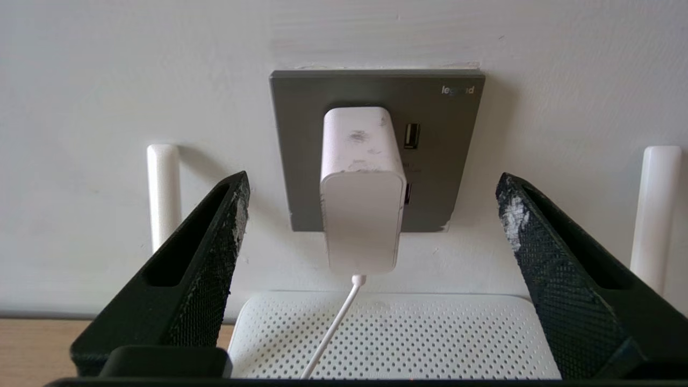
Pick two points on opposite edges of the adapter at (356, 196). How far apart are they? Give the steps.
Actual size ≈ 3.0 cm
Endpoints: (320, 196), (405, 196)
Apparent size = 405 − 320 = 85 px
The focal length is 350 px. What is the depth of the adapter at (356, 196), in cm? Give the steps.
Distance = focal length × actual size / apparent size = 350 × 3.0 / 85 = 12.4 cm
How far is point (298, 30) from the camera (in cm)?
13.9
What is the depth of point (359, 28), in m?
0.136
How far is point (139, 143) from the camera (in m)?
0.181
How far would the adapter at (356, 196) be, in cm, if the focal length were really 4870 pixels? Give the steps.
Distance = focal length × actual size / apparent size = 4870 × 3.0 / 85 = 171.9 cm
